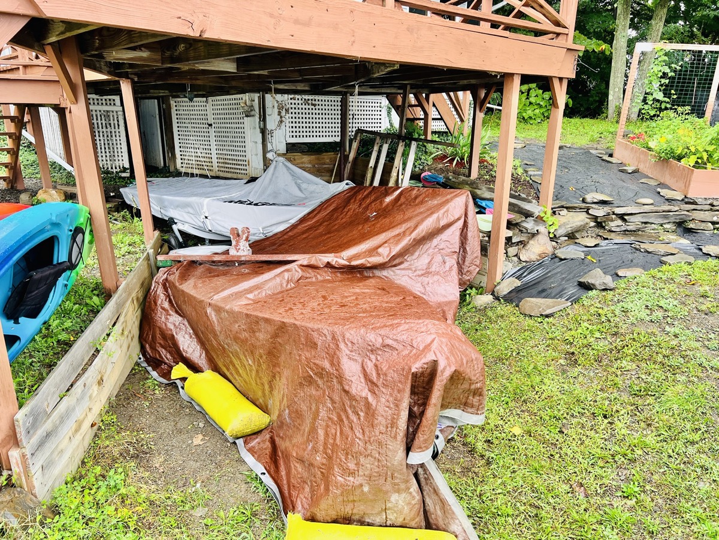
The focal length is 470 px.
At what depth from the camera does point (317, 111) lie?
9336 mm

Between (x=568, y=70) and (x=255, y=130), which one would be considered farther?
(x=255, y=130)

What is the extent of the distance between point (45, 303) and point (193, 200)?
11.2 feet

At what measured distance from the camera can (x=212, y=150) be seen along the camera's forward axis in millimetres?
9773

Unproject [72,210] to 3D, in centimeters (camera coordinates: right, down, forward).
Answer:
(-213, -44, 348)

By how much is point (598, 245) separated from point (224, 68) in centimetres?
482

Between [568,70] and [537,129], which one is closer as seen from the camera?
[568,70]

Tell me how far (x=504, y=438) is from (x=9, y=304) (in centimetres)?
336

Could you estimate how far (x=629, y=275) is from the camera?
507 cm

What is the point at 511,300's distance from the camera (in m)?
5.06

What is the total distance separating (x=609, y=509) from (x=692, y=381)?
1.50 metres

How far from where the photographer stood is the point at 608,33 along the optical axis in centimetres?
1670

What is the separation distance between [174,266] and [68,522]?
7.61ft

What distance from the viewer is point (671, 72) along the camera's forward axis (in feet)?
29.2

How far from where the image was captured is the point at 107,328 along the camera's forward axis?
3617 mm

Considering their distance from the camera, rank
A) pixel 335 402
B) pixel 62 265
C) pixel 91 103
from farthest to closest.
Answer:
pixel 91 103 → pixel 62 265 → pixel 335 402

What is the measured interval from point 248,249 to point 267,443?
2.14m

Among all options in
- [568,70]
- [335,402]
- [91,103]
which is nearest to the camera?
[335,402]

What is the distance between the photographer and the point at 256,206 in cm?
614

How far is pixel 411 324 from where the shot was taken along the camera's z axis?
2678 millimetres

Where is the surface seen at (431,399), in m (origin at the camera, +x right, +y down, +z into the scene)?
(0.37, 0.67, 2.42)

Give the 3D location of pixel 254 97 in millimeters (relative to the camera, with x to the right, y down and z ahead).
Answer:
(-1900, -3130, 8555)
